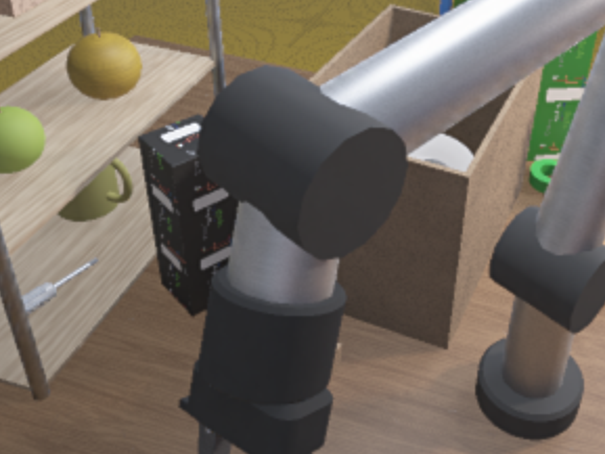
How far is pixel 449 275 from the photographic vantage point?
28.76 inches

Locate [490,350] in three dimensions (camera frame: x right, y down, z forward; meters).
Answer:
(0.183, 0.120, 0.745)

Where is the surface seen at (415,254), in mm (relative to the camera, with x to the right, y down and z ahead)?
(109, 26, 735)

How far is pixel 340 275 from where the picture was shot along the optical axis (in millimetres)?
802

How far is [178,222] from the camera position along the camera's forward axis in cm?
76.3

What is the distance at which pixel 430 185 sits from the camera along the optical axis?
2.220 ft

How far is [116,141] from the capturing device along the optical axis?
0.799m

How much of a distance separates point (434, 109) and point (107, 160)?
0.444 m

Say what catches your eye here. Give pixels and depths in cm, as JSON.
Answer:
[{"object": "box", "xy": [185, 212], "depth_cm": 75.8}]

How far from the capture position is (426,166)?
667mm

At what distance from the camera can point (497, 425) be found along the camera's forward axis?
71.5 cm

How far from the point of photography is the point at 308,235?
1.258ft
